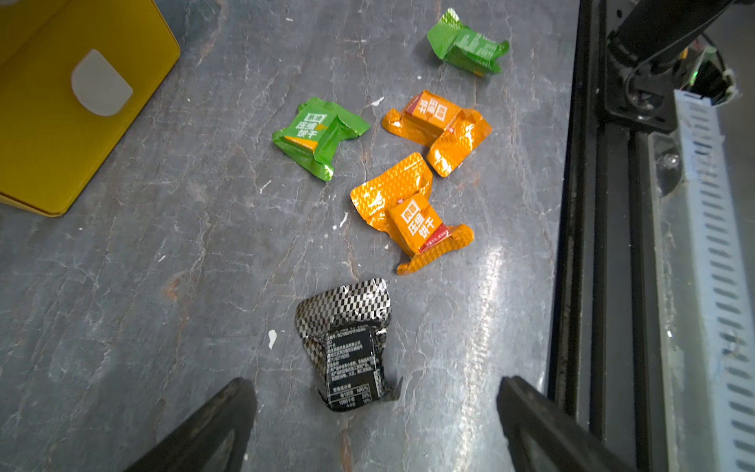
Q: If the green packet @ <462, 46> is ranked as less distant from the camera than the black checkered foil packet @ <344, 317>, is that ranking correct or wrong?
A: Wrong.
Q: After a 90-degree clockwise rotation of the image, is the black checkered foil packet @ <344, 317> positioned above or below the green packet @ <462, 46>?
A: Above.
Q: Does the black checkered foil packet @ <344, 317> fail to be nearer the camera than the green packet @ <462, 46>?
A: No.
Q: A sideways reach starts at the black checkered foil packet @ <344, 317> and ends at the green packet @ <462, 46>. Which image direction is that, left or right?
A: Right.
